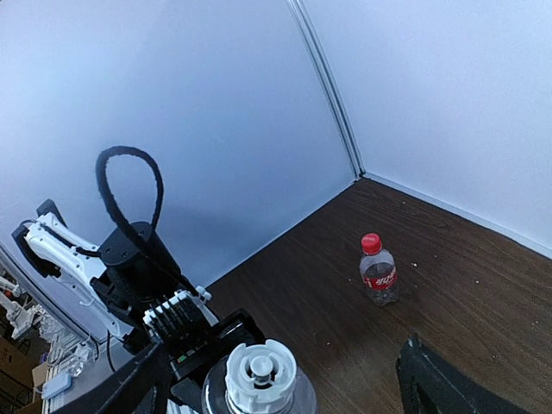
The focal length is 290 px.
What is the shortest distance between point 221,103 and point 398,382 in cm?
69.7

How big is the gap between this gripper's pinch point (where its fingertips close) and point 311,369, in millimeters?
443

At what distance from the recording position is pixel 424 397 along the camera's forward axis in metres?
0.074

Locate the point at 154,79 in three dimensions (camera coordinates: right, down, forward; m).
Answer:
(-0.288, -0.289, 0.591)

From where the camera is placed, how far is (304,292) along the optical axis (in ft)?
2.029

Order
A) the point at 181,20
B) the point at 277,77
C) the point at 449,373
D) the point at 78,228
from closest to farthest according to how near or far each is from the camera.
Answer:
the point at 449,373, the point at 181,20, the point at 78,228, the point at 277,77

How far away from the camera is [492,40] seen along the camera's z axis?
329 millimetres

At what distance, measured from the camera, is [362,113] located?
75.8cm

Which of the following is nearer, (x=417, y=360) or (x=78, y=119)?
(x=417, y=360)

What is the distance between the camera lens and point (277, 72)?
2.361 ft

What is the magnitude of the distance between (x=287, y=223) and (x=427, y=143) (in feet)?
1.526

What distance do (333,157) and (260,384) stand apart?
82.9 cm

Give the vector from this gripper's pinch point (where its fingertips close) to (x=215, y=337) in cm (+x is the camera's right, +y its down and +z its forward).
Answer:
(-5.3, 5.1, 12.2)

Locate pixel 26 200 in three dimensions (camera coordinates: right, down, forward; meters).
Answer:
(-0.610, -0.011, 0.520)

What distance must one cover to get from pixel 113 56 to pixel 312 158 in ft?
1.989

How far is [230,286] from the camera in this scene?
28.65 inches

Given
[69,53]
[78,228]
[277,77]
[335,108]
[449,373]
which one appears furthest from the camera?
[335,108]

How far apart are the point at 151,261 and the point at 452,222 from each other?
61.9cm

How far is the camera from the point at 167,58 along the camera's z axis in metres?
0.586

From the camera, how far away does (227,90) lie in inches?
26.66

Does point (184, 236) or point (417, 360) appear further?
point (184, 236)

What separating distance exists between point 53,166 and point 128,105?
23.3cm

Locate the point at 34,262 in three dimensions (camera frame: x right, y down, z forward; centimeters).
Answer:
(-40.0, 9.3, 35.2)

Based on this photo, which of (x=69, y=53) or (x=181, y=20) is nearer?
(x=69, y=53)

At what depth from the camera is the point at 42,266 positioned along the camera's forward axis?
14.51 inches

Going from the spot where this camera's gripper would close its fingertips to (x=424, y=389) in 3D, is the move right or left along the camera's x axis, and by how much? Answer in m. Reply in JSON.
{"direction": "right", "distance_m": 0.043}

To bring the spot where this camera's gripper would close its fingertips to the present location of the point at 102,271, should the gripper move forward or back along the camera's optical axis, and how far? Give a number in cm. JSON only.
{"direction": "forward", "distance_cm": 21.3}
